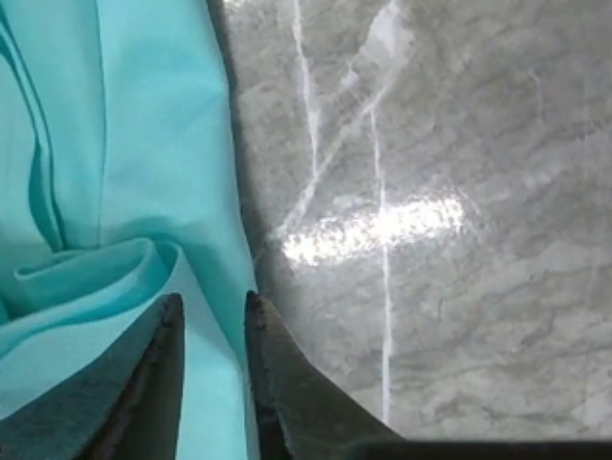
Prompt: Figure out whether the spot at pixel (466, 124) or the spot at pixel (10, 183) is nearer the camera.
Response: The spot at pixel (466, 124)

Prompt: Quick one: depth of the spot at pixel (58, 191)?
Response: 267 mm

Prompt: Let me know the depth of the spot at pixel (408, 291).
Response: 257 mm

Prompt: I need the actual distance from the spot at pixel (466, 124) to the spot at pixel (10, 183), not the on-screen one.
Response: 158 mm

Prompt: Depth to the spot at pixel (239, 430), please.
Response: 262 mm

Prompt: Which is the more distant of the spot at pixel (106, 385) and the spot at pixel (104, 106)?
Response: The spot at pixel (104, 106)

Prompt: What's the as-the-crow-flies distance from the spot at pixel (408, 291) to the spot at pixel (106, 385)?
Response: 171 mm

